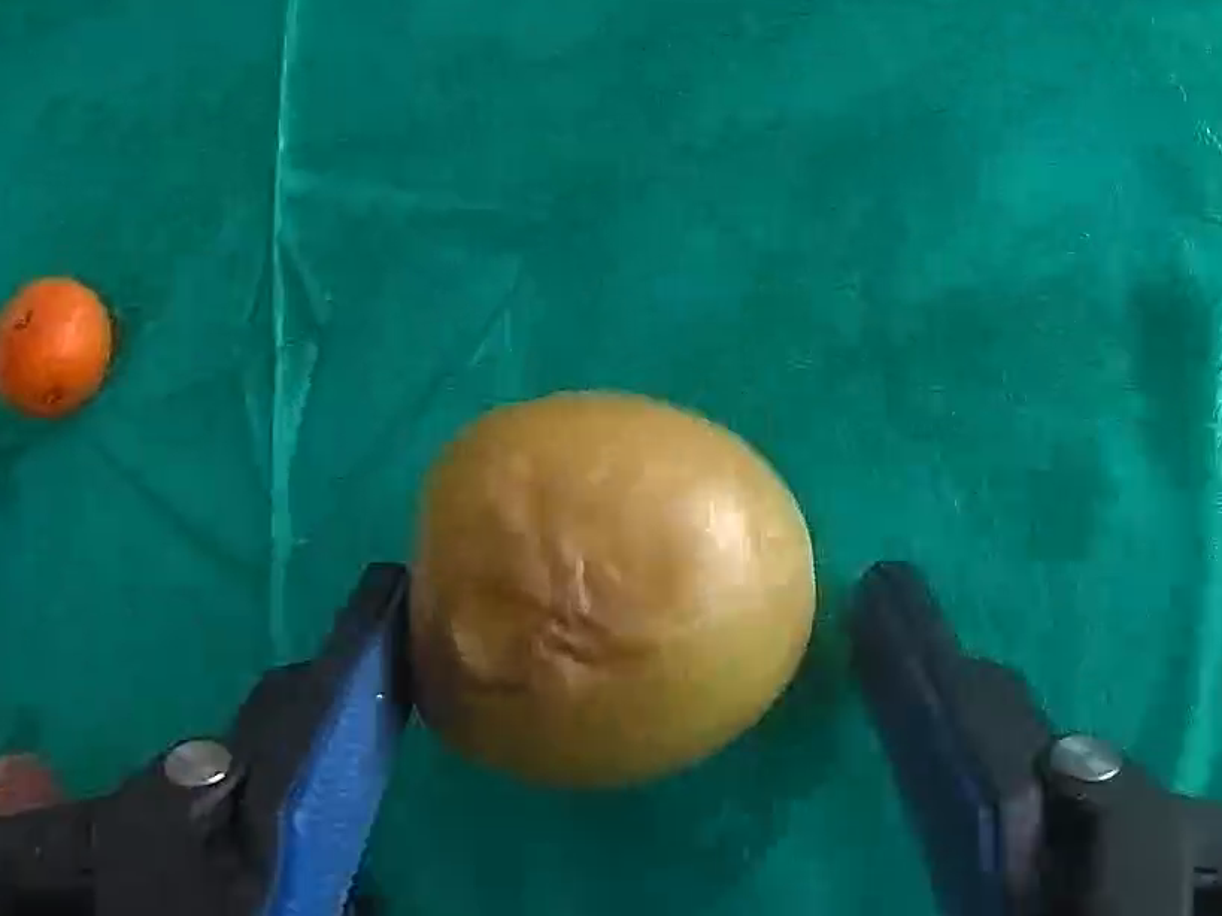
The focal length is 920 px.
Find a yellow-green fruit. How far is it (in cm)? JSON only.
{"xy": [616, 595], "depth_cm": 9.5}
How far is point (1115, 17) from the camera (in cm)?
14.5
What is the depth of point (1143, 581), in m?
0.11
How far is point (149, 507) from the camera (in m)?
0.17
